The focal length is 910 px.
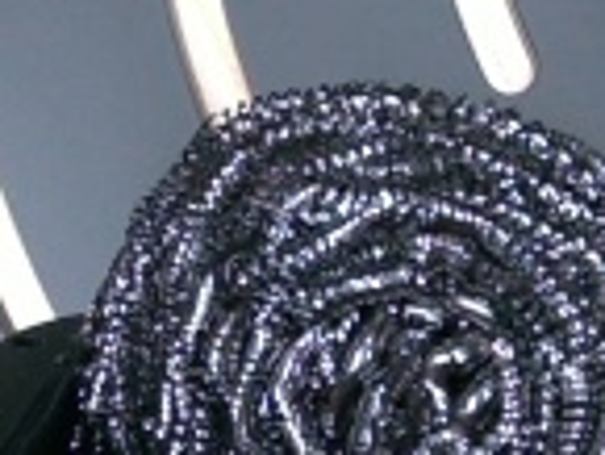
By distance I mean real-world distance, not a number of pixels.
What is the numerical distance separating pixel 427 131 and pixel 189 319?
0.073ft

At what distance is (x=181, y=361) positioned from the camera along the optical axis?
0.066 meters

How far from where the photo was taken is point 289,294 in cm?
6.5

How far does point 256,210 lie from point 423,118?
0.014m

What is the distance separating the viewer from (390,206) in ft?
0.213

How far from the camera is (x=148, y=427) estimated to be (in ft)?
0.220

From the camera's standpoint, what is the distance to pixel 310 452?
0.062m

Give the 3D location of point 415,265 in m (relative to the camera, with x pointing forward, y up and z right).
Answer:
(0.064, -0.003, 0.008)

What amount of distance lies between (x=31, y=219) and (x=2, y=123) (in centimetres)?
1.5

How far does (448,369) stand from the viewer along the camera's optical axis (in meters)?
0.062

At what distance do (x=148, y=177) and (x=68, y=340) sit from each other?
4.9cm

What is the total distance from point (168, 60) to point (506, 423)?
0.091 meters

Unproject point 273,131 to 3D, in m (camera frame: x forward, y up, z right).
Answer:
(0.070, 0.007, -0.002)

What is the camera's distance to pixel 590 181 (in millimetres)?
68

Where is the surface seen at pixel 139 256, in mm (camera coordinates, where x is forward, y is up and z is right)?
(70, -2, -13)

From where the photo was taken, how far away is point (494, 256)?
2.54 inches

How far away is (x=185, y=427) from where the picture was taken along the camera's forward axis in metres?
0.065
